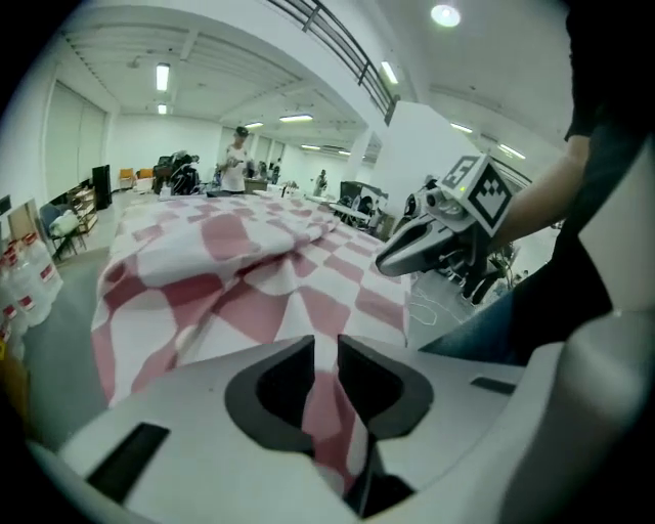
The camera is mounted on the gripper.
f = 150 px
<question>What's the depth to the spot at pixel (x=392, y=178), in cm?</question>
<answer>335.4 cm</answer>
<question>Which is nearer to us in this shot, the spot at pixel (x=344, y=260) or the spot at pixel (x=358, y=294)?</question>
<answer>the spot at pixel (x=358, y=294)</answer>
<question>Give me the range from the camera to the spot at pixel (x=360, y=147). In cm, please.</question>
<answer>290.7 cm</answer>
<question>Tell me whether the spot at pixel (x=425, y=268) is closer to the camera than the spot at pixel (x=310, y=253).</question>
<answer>yes</answer>
